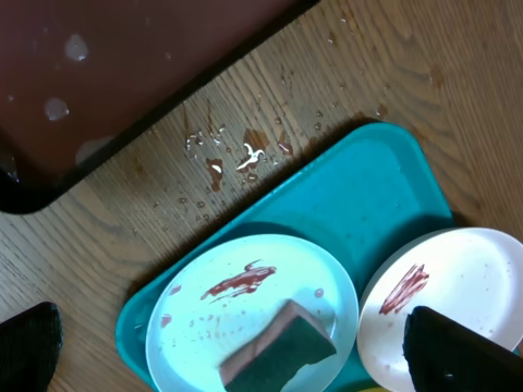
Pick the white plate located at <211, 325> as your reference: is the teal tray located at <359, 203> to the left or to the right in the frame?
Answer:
right
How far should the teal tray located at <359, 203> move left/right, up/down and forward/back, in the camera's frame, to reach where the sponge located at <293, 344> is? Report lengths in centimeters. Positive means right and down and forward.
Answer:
(-5.9, 12.1, -1.0)
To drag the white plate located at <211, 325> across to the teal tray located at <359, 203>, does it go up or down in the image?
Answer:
up
